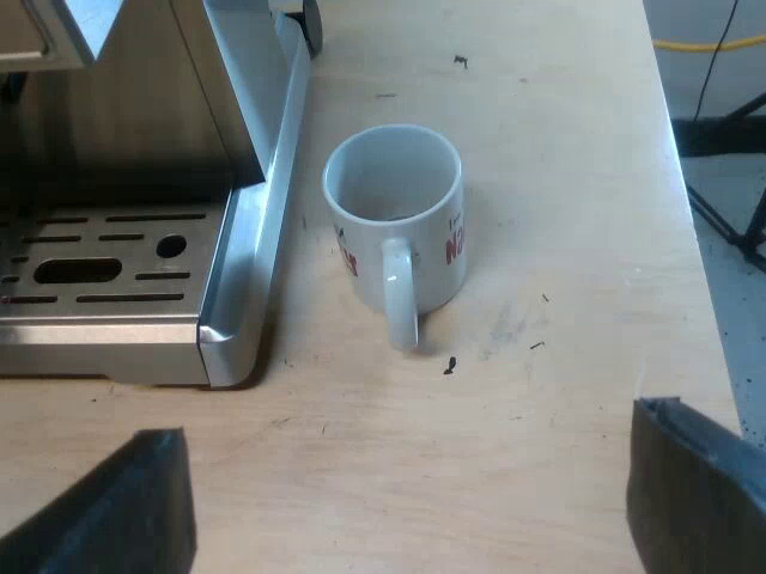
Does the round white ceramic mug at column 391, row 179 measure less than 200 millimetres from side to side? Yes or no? Yes.
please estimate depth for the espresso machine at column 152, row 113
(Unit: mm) The camera is 445 millimetres from the espresso machine at column 152, row 113.
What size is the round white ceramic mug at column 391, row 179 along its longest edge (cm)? Around 11.9 centimetres, longest side.
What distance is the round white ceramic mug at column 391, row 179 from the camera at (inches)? Around 18.4 inches.
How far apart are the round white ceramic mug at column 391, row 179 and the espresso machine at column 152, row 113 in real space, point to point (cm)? Best guess: 15.1 centimetres.
